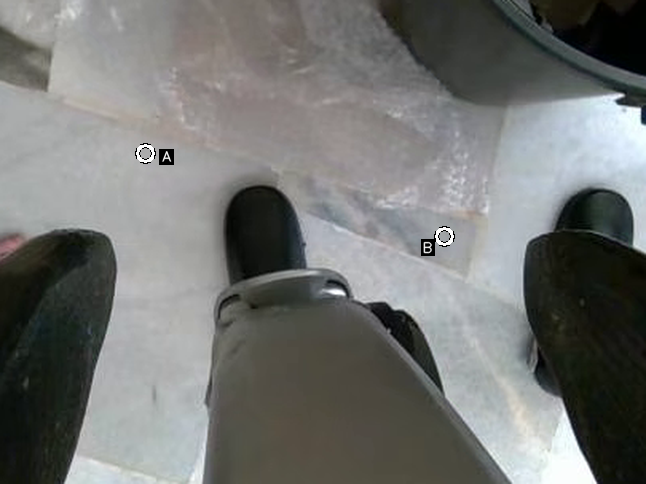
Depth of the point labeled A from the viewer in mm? It's roughly 592 mm from the lens.
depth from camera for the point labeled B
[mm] It's roughly 624 mm from the lens.
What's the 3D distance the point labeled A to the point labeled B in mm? I get 293 mm.
